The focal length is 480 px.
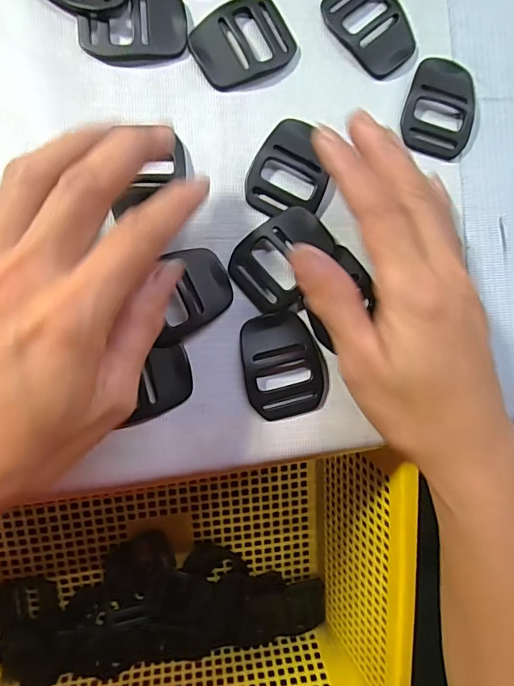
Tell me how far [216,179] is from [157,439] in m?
0.122

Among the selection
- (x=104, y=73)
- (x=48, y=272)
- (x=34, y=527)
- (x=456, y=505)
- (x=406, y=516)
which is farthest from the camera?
(x=34, y=527)

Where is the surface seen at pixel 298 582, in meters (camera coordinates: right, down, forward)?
(0.034, 0.193, 0.384)

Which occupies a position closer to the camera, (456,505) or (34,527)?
(456,505)

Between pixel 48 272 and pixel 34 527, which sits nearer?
pixel 48 272

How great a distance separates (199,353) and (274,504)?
194 millimetres

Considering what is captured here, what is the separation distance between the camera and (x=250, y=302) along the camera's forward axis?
22.2 cm

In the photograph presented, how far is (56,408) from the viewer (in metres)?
0.148

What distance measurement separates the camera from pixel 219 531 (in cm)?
36.2

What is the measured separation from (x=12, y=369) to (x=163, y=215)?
72 millimetres

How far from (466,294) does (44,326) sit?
154 millimetres

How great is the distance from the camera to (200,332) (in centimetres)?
21.8

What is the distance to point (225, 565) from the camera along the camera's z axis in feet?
1.211

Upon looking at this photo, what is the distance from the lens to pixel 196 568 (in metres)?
0.364

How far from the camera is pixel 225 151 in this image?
0.223 m

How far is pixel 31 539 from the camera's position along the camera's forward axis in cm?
33.4

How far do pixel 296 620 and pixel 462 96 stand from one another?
0.382 meters

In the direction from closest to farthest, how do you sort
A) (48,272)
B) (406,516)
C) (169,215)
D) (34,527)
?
1. (48,272)
2. (169,215)
3. (406,516)
4. (34,527)

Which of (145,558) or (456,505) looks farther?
(145,558)

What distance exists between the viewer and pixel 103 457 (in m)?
0.209

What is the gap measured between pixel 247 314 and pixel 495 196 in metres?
0.143

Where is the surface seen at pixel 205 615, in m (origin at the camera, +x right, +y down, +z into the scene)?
(-0.039, 0.207, 0.363)

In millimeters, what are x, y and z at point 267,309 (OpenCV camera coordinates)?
(5, -16, 222)
